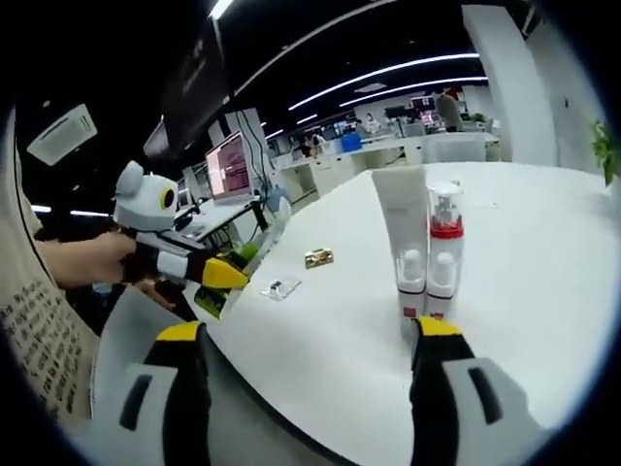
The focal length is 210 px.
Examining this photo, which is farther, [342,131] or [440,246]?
[342,131]

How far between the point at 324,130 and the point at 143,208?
17.663 feet

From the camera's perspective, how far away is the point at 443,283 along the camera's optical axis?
0.147 m

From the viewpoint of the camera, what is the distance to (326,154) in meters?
2.987

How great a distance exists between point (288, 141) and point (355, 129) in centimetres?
175.9

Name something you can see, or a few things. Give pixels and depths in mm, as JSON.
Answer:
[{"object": "monitor", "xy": [228, 166], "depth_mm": 686}]

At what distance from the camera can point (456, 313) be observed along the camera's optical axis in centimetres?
20.0

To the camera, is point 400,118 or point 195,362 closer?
point 195,362

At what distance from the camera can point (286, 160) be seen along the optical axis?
3.792 metres

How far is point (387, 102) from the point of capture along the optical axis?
4.248m

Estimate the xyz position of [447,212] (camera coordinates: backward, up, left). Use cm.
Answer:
(-16.4, 1.9, -13.5)

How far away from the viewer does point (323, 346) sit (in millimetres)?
240

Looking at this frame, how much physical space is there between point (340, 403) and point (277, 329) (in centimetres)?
16.1

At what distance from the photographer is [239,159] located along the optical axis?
0.629 m

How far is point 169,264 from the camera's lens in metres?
0.164

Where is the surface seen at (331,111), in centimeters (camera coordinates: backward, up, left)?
(-475.8, 323.6, -60.3)

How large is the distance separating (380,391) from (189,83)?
34.82 inches
